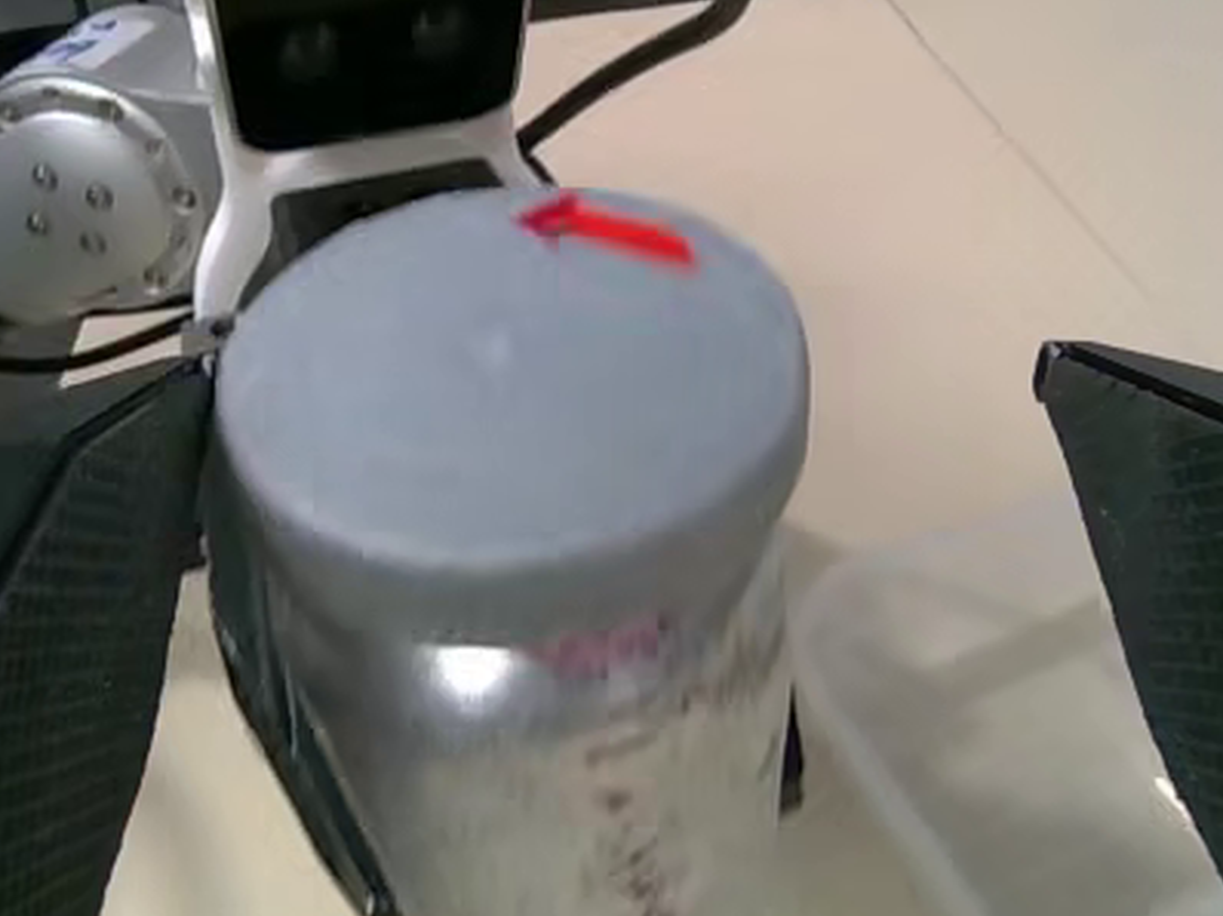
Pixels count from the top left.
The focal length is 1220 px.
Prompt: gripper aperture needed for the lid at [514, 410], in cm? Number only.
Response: 4.4

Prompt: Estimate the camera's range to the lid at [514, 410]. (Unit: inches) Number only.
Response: 3.5

